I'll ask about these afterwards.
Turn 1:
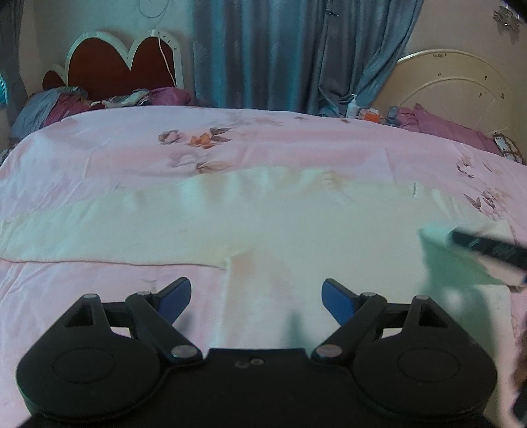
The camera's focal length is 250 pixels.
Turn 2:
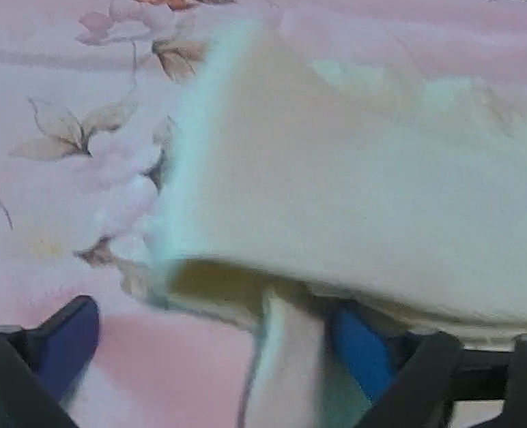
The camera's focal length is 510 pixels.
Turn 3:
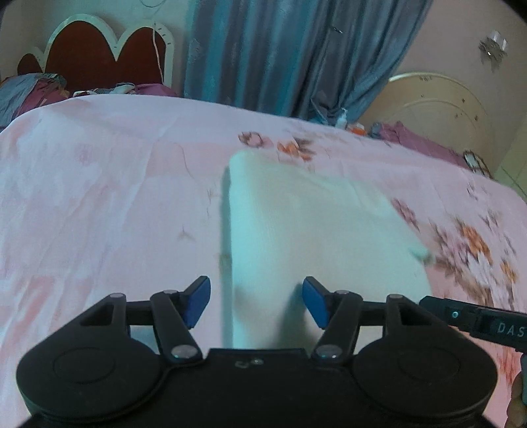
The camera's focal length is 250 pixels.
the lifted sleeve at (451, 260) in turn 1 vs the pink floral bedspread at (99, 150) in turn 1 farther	the pink floral bedspread
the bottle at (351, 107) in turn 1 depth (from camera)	1252 mm
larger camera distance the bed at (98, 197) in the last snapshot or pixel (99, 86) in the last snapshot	pixel (99, 86) in the last snapshot
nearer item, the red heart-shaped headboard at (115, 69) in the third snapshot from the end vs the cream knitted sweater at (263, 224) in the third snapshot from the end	the cream knitted sweater
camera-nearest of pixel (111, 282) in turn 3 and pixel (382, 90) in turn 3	pixel (111, 282) in turn 3
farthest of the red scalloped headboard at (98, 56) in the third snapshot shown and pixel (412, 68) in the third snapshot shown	pixel (412, 68) in the third snapshot shown
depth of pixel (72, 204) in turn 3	213 mm
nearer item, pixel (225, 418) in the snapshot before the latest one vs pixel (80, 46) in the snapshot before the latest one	pixel (225, 418) in the snapshot before the latest one
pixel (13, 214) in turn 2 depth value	177 mm
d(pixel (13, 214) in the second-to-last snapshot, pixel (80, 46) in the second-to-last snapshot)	129 mm
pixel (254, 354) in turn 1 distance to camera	61 mm
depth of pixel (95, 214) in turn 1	280 mm
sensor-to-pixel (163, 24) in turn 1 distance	1081 mm
